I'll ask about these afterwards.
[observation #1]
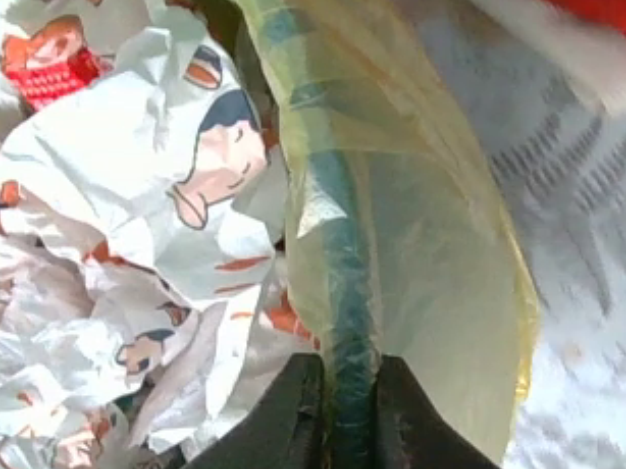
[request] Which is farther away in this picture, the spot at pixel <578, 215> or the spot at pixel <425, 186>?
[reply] the spot at pixel <578, 215>
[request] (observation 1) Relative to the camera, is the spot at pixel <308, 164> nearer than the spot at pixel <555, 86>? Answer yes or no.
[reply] yes
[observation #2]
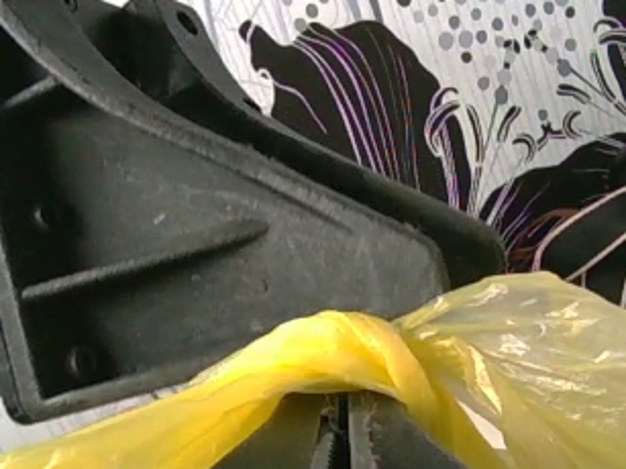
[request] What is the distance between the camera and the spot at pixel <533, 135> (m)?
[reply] approximately 0.731 meters
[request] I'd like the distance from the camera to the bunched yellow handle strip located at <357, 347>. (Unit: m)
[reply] approximately 0.116 meters
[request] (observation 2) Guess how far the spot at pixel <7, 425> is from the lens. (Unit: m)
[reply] approximately 0.669 meters
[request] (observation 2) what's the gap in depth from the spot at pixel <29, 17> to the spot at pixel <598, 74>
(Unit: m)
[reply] approximately 0.592 meters
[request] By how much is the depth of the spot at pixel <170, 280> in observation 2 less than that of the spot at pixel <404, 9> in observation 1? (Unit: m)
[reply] 0.289 meters
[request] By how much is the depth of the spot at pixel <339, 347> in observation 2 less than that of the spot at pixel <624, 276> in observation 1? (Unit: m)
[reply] 0.278 meters
